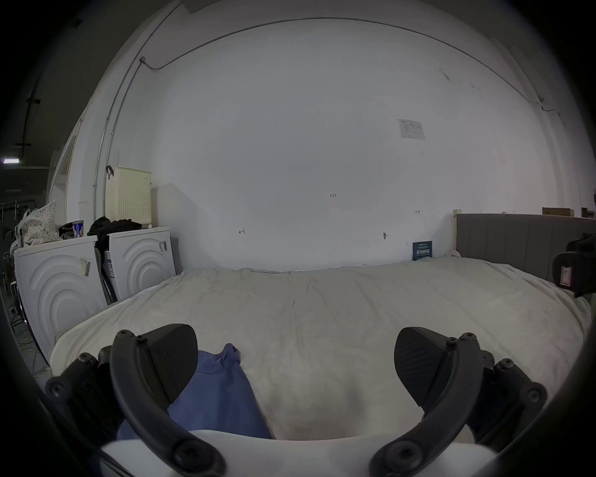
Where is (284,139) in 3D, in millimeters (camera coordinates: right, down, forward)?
(-95, -687, 1092)

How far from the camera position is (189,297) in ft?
2.116

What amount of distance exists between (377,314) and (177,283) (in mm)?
972

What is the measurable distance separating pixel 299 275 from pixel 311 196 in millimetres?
508

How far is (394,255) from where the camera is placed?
1.094m

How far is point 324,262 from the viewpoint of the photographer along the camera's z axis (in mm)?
1148

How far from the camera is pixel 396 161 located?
40.39 inches

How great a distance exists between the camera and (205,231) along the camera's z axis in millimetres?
1227

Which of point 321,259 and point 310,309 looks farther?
point 321,259

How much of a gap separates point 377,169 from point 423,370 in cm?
122.6

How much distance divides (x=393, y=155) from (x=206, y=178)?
4.488 feet

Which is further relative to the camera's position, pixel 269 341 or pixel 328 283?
pixel 328 283

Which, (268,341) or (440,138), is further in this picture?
(440,138)

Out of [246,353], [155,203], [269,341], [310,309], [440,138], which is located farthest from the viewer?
[155,203]

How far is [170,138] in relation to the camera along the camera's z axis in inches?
46.36

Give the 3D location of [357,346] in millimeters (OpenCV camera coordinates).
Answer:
(140, 251, 352)

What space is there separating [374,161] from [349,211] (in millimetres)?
393

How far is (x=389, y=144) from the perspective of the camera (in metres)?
1.016

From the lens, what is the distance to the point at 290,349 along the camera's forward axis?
1.194 feet

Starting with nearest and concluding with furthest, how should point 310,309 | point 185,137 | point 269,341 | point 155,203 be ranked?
1. point 269,341
2. point 310,309
3. point 185,137
4. point 155,203

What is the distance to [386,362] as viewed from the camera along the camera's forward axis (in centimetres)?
28.2

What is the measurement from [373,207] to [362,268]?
1.339 feet

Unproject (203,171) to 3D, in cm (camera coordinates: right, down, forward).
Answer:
(-73.3, -52.5, 117.9)
